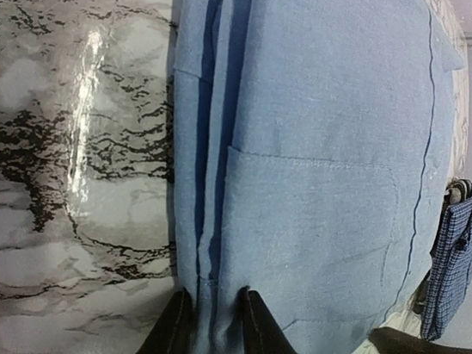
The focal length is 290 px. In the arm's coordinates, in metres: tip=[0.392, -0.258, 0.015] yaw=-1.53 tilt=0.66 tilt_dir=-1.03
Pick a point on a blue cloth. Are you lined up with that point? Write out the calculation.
Blue cloth: pixel (461, 232)
Spot straight below the gripper: (216, 304)
Error right in the image ≈ 0.392 m
Error up in the image ≈ -0.090 m, ignoring height (the point only appears above the landing spot because of the viewpoint)
Image right, in the arm's axes = (cos(yaw), sin(yaw)) = (cos(-1.53), sin(-1.53)) = (0.041, -0.999)
Image up, in the arm's axes = (-sin(yaw), cos(yaw)) = (0.999, 0.041)
Move = error right * image right + error up * image up = 0.392 * (0.041, -0.999) + (-0.090) * (0.999, 0.041) = (-0.074, -0.395) m
Goal = tip + move = (0.392, -0.258) + (-0.074, -0.395) = (0.318, -0.653) m
Distance to move = sqrt((-0.074)^2 + (-0.395)^2) = 0.402 m
Lined up (within 0.02 m)? 0.402 >= 0.02, so no
